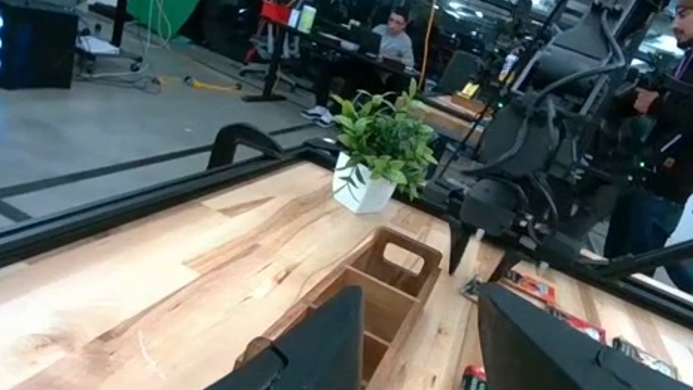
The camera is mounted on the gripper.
Tell me whether the jaws would still fall short of the wooden tray at (x=385, y=302) once pushed 53 cm along their axis. Answer: no
